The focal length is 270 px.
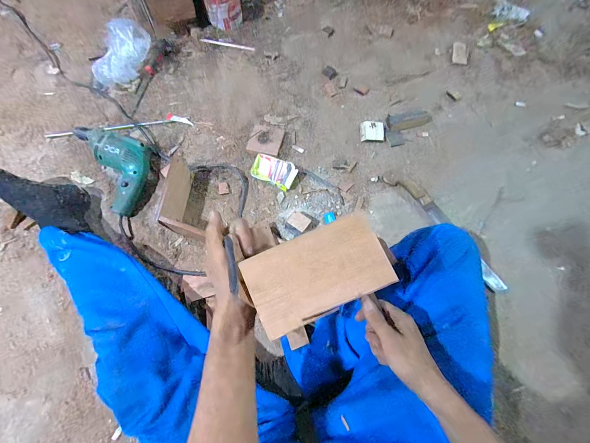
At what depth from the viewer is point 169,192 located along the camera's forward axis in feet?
1.998

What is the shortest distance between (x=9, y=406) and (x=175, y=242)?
429 mm

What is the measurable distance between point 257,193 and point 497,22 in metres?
0.920

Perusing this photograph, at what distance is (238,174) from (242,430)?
504 mm

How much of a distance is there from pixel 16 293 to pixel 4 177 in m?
0.254

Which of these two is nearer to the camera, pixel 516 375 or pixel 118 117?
pixel 516 375

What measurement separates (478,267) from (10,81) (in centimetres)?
137.2

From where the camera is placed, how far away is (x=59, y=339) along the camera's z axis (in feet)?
1.840

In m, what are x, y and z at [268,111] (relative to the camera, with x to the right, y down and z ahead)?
(-0.069, -0.294, 0.732)

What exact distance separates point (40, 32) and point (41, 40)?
0.050 metres

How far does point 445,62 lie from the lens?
785mm

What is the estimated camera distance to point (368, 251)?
274 mm

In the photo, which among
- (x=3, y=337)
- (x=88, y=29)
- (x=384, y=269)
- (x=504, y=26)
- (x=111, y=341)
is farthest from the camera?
(x=88, y=29)

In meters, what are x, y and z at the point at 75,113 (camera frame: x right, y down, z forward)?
(-0.602, -0.295, 0.750)

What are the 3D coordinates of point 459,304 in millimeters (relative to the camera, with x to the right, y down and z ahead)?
(263, 134, 441)

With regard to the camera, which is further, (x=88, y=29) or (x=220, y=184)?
(x=88, y=29)

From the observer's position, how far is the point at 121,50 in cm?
70.2

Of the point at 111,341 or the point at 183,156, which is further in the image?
the point at 183,156

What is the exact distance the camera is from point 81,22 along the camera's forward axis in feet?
3.157

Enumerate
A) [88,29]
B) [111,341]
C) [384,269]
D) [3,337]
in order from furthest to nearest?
[88,29] → [3,337] → [111,341] → [384,269]

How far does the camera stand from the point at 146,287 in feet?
1.660

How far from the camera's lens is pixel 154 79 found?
789 mm

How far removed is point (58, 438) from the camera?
502mm
